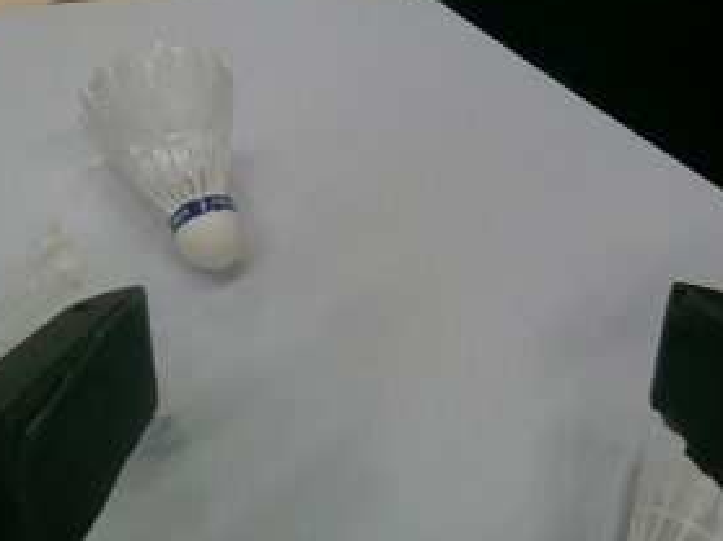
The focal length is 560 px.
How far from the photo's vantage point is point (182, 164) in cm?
20.5

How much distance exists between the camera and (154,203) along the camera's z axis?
0.215 meters

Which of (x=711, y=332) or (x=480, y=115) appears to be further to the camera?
(x=480, y=115)

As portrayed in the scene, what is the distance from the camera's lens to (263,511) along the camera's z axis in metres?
0.163

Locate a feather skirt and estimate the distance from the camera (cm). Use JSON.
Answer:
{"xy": [672, 534], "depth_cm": 19.2}

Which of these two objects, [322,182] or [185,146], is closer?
[185,146]

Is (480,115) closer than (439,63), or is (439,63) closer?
(480,115)

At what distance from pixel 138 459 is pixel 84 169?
0.132 metres

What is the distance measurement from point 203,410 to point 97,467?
0.113 m

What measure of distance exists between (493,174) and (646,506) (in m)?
0.179

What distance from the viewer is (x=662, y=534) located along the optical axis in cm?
19.1

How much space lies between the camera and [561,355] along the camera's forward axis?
23.5 cm

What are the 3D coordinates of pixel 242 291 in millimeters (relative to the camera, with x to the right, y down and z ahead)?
(-46, 8, 213)

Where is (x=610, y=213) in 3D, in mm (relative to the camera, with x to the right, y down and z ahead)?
(139, -32, 317)

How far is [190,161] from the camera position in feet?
0.677

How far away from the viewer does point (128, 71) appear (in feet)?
0.658

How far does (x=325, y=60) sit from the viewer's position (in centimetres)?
34.8

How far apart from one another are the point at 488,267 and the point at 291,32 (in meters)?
0.211
